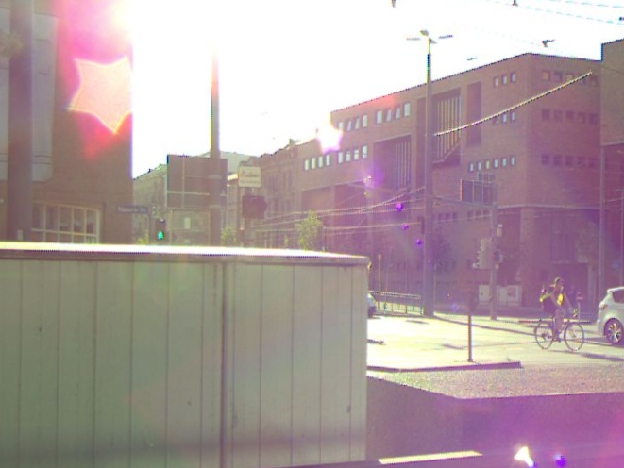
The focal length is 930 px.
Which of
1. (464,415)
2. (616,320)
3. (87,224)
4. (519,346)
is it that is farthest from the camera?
(87,224)

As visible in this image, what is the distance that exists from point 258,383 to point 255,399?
1.60m

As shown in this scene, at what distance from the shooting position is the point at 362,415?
35.2 ft

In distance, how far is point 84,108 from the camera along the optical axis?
28431mm

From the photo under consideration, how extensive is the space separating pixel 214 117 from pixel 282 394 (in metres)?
21.6

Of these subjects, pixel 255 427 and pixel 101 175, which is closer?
pixel 255 427

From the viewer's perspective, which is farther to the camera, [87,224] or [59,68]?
[87,224]

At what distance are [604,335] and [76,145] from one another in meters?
16.1

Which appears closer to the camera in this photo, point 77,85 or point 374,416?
point 374,416

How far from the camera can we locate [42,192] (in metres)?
27.9

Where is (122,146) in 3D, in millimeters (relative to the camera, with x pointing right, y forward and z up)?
(-5503, 28690, 2466)

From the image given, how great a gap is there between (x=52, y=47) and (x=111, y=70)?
66.4 inches

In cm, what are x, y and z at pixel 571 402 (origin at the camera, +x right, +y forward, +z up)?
(336, 1165, -210)

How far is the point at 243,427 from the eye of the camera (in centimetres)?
979

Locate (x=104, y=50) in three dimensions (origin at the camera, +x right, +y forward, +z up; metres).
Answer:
(-5.97, 28.66, 5.15)

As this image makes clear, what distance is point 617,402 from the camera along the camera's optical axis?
461 inches

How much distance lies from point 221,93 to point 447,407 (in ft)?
80.4

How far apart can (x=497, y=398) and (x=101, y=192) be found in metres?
18.9

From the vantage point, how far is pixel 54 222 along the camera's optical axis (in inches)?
1149

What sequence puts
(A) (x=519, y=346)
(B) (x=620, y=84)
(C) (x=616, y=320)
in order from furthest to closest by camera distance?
(B) (x=620, y=84) > (C) (x=616, y=320) > (A) (x=519, y=346)

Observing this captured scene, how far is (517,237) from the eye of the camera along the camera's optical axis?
77098 mm

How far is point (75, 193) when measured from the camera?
28328 mm

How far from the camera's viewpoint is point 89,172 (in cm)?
2834
